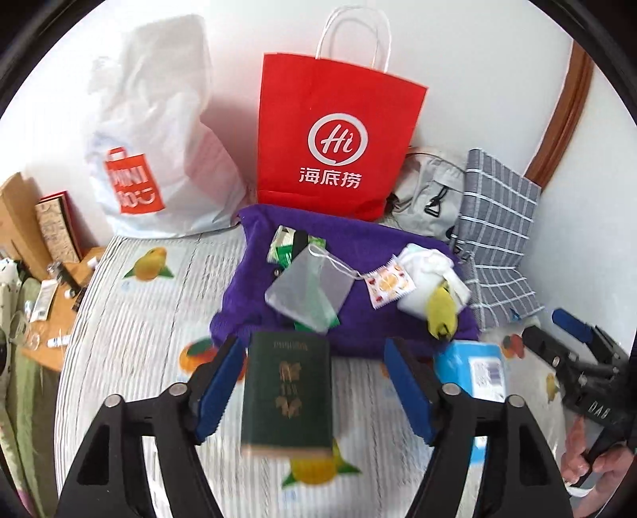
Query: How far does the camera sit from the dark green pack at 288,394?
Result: about 19.2 cm
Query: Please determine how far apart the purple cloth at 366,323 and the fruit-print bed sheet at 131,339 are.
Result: about 31.2 cm
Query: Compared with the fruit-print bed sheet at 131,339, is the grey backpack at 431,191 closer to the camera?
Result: no
